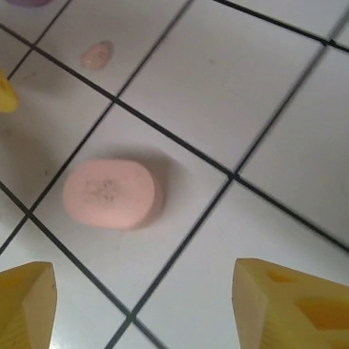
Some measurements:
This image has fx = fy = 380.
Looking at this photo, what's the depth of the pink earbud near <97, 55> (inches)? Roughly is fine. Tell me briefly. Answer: The camera is 11 inches from the pink earbud near <97, 55>.
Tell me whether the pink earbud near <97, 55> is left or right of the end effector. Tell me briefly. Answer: From what I can see, left.
